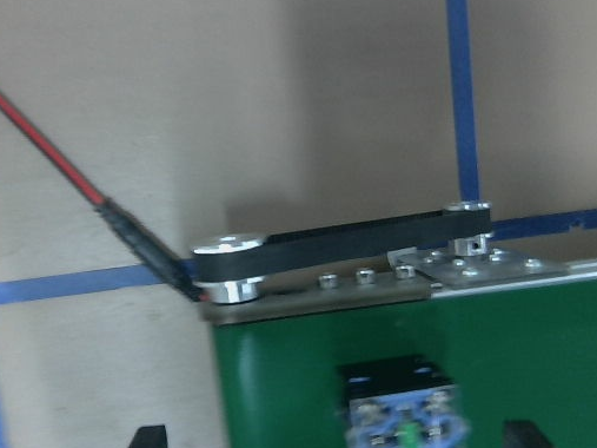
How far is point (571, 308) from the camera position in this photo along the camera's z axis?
20.0cm

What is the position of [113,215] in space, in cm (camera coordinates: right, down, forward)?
(-8.2, -0.4, 24.1)

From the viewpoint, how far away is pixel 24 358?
0.247 m

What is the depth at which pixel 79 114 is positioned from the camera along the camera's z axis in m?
0.239

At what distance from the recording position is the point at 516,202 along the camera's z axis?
268 mm

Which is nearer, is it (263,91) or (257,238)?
(257,238)

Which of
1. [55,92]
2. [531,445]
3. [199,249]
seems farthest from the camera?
[55,92]

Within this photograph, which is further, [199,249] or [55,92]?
[55,92]

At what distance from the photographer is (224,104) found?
0.806 feet

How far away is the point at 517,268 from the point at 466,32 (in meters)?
0.116

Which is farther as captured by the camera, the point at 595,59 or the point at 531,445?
the point at 595,59

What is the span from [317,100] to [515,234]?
117 mm

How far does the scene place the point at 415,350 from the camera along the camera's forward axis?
195mm

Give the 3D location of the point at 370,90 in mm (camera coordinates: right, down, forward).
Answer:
(33, -61, 253)

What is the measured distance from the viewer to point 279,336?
0.615 ft

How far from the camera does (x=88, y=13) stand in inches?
9.23

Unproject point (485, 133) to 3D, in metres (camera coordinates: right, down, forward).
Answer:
(0.089, -0.043, 0.262)

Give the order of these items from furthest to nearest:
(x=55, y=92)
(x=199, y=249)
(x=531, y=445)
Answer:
(x=55, y=92) > (x=199, y=249) > (x=531, y=445)

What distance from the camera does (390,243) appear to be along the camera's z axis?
206 millimetres

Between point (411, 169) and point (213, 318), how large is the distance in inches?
4.91

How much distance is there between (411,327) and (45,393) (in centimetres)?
17.3

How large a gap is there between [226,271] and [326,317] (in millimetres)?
38

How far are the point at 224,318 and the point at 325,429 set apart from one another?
55 mm
